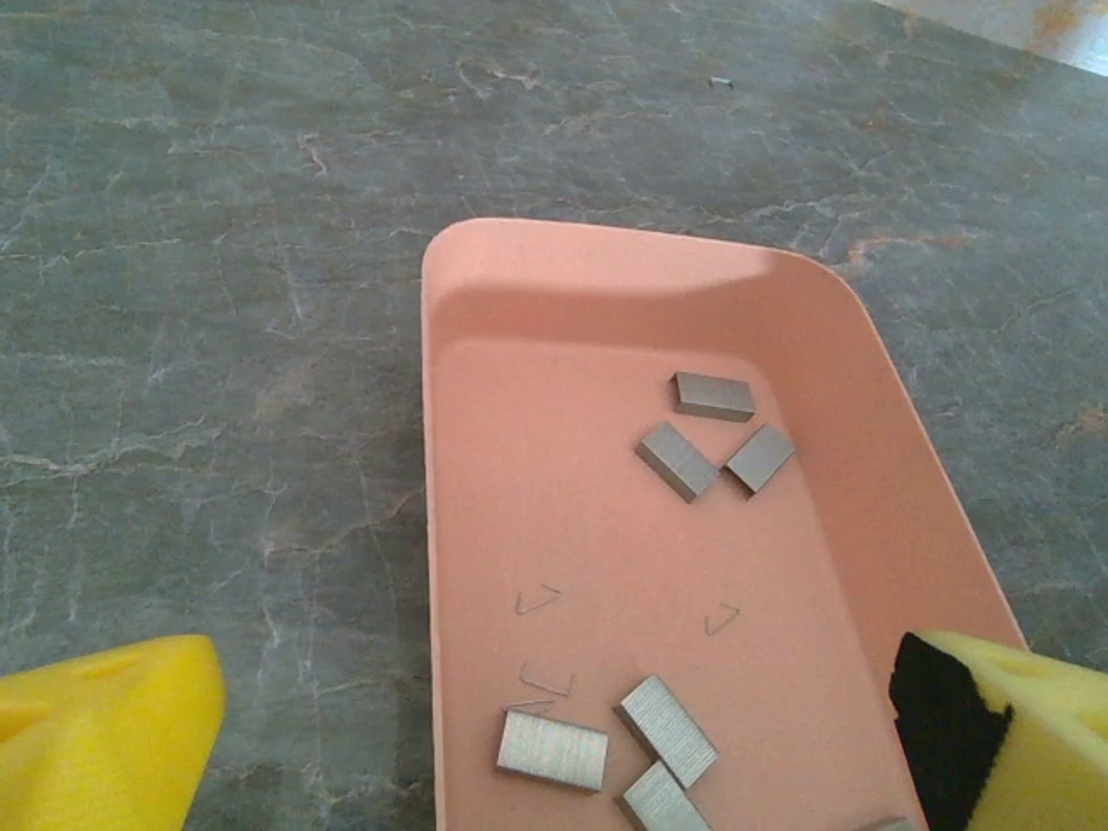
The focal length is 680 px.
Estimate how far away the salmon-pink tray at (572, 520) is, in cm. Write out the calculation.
Physical span ≈ 13.4 cm
Edge pixels: (430, 525), (968, 525)
Apparent span = 968 - 430 = 538 px
Depth = focal length · physical span / apparent span = 680 · 13.4 / 538 = 16.9 cm
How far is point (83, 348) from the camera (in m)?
0.18
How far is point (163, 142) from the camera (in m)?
0.23
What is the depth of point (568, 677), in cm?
16.4
